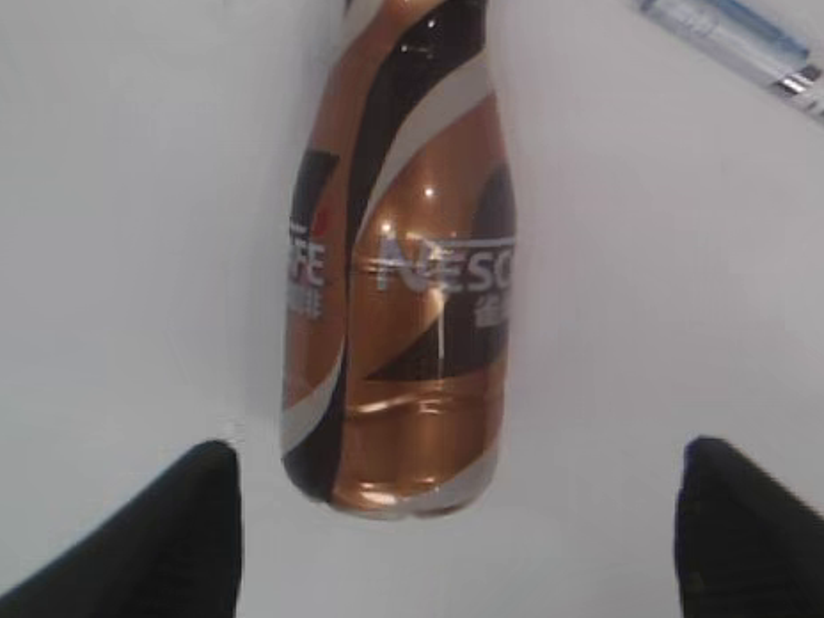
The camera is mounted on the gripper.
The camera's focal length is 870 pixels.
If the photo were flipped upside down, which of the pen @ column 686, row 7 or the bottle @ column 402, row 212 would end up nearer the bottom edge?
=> the pen
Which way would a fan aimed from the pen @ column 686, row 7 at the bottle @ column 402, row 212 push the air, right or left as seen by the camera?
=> left
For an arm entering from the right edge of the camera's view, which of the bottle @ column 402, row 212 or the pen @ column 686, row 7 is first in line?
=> the pen
